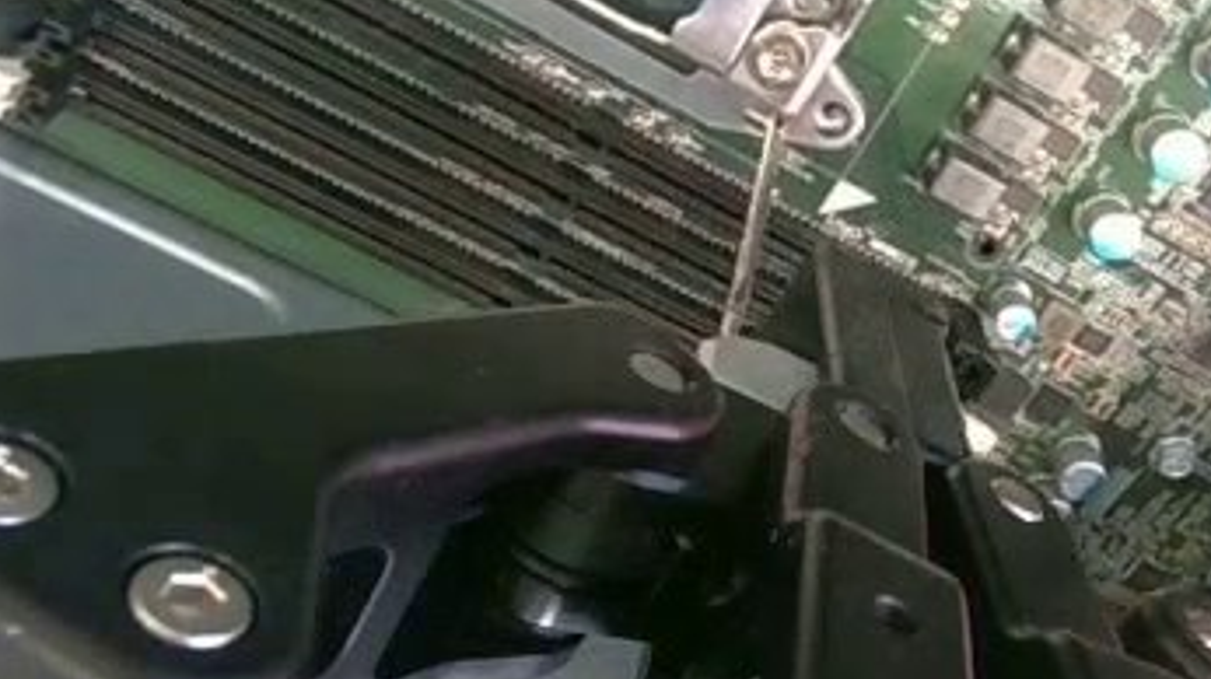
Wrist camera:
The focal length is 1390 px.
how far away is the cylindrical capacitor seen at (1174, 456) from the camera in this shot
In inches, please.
9.4 inches.
